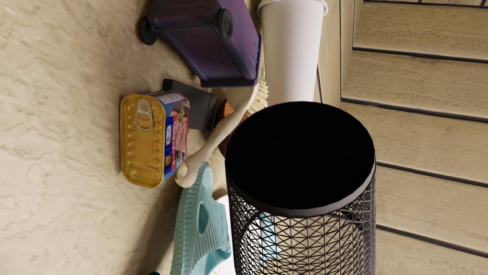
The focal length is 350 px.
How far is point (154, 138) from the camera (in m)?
0.357
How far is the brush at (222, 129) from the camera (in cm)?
46.5
